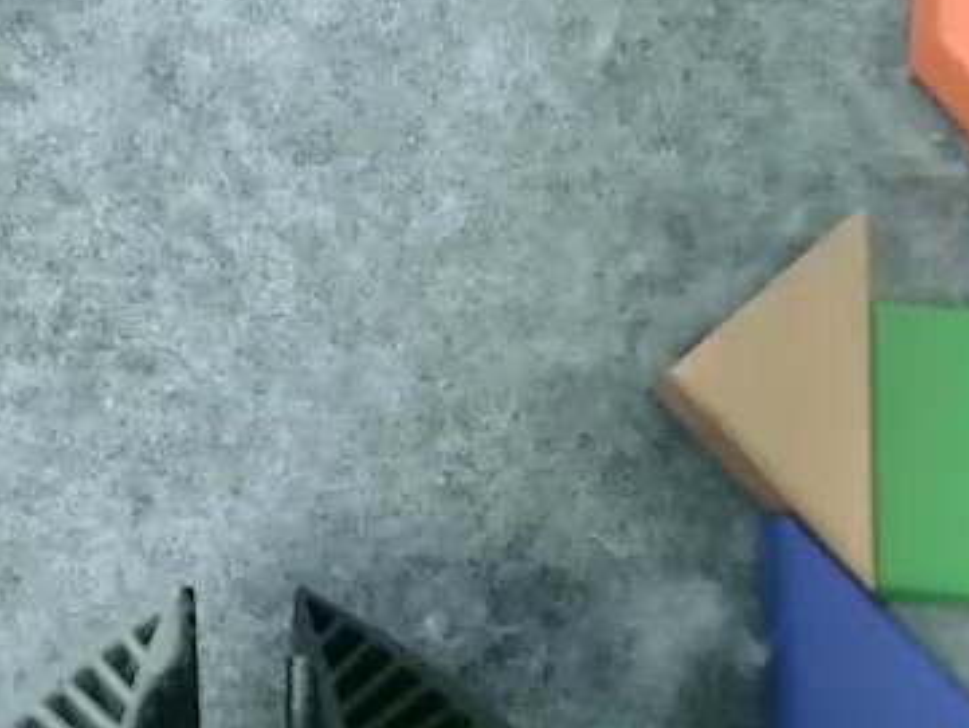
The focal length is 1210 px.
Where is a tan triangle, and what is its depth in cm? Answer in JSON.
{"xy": [798, 388], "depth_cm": 14.6}
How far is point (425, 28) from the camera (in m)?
0.168
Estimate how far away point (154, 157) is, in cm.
16.6
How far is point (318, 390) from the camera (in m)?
0.158
